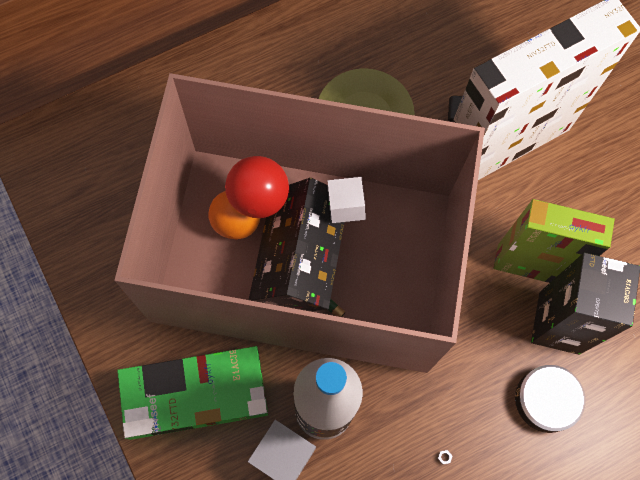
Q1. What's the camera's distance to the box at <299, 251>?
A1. 1.042 m

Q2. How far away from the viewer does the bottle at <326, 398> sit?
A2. 0.846 m

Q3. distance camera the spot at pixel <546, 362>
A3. 1.118 m

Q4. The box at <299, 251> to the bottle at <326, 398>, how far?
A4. 0.247 m

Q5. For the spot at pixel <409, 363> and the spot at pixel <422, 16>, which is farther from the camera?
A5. the spot at pixel <422, 16>

